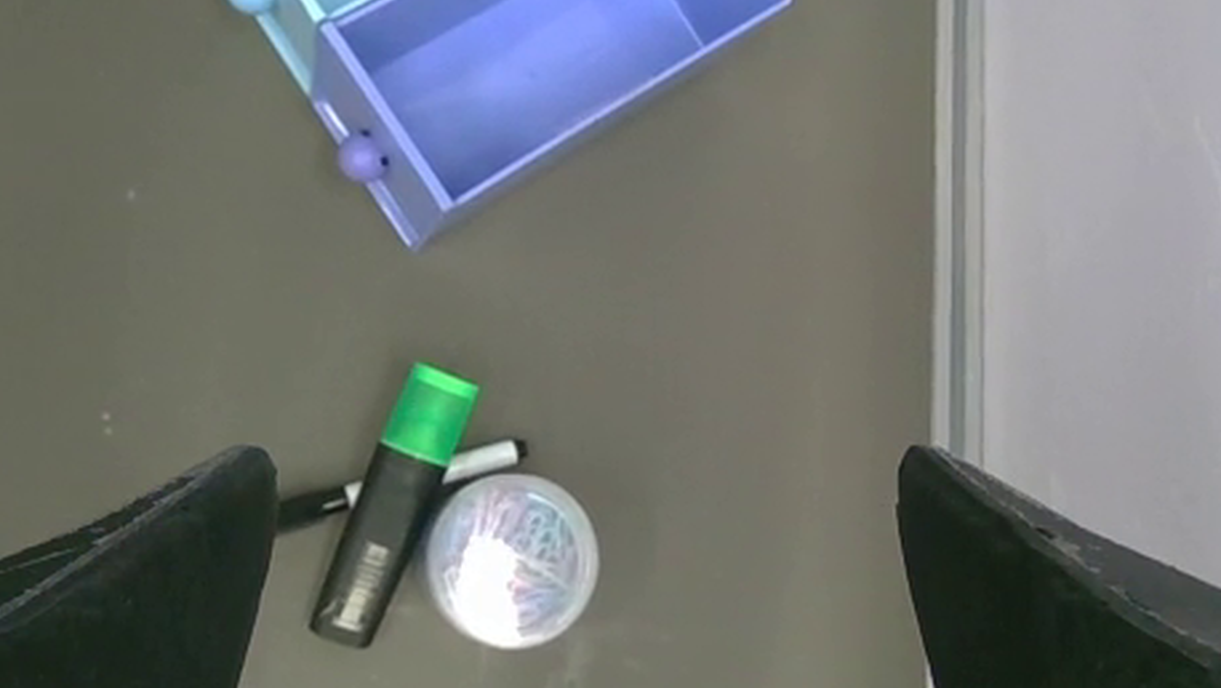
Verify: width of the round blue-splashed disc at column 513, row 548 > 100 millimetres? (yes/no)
no
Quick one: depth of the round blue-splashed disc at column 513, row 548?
approx. 358 millimetres
